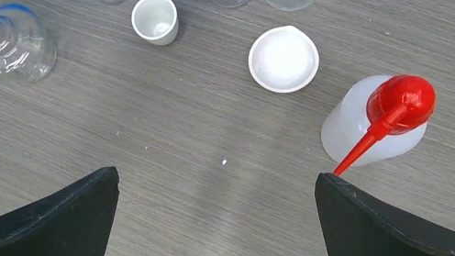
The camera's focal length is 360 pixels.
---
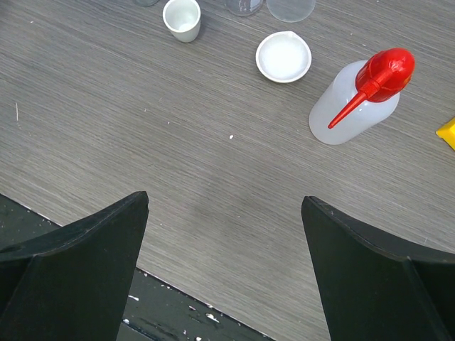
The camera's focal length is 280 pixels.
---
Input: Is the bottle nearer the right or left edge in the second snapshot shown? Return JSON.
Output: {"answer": "right"}
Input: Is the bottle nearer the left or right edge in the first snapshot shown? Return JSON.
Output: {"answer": "right"}
